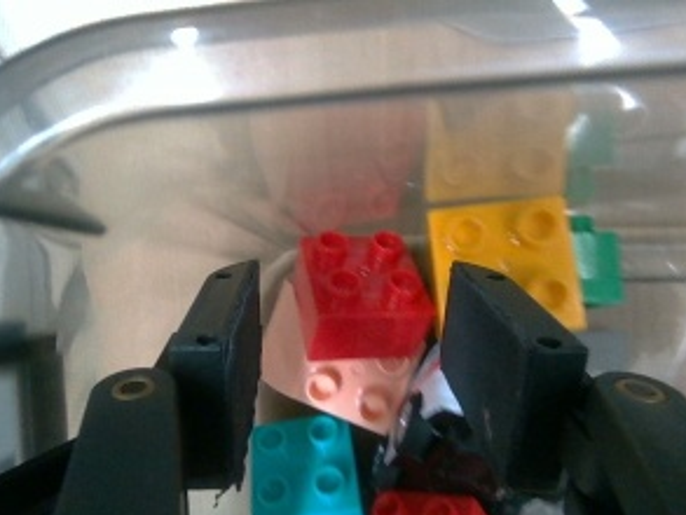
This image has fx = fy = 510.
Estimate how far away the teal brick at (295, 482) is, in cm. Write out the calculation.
Physical size ~ 3.1 cm
Opposite edges: (250, 488), (357, 474)
Apparent size = sqrt((357 - 250)**2 + (488 - 474)**2) = 108 px
Distance from the camera = focal length * physical size / apparent size = 510 * 3.1 / 108 = 14.6 cm
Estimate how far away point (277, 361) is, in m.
0.160
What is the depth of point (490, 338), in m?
0.081
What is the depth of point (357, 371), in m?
0.150
